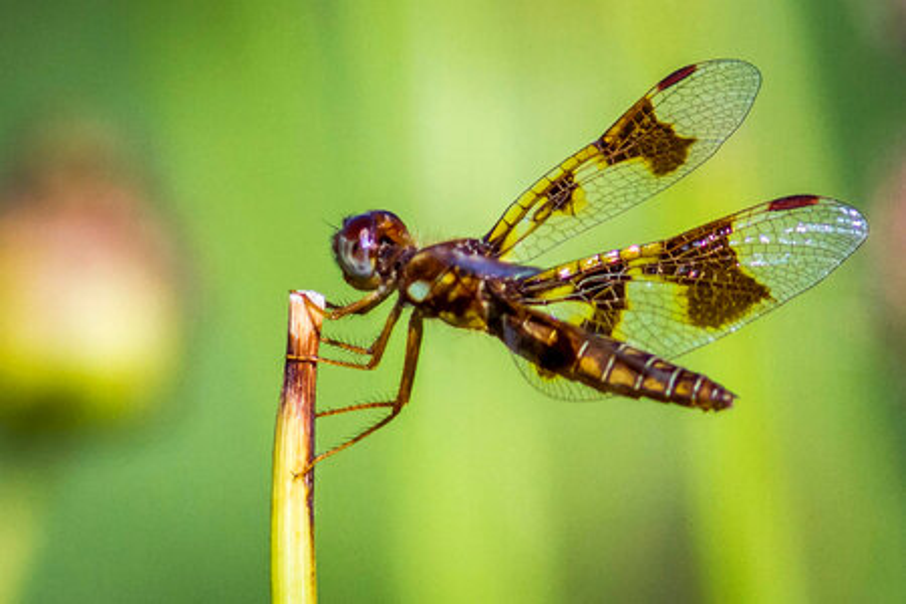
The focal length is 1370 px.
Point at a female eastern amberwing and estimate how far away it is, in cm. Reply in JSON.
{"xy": [613, 286], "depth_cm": 7.2}
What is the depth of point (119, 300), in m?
0.065
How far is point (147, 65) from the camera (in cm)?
6.9
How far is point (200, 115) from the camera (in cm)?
6.9
